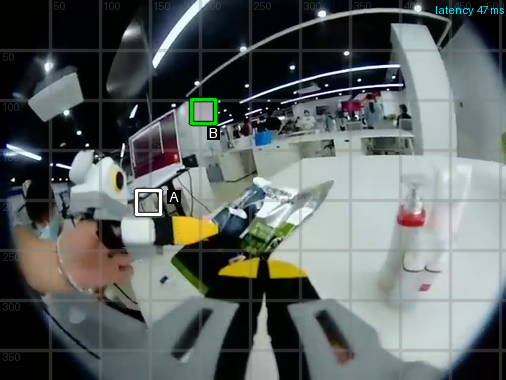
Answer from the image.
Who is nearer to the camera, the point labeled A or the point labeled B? point labeled A
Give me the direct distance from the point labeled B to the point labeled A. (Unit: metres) 3.84
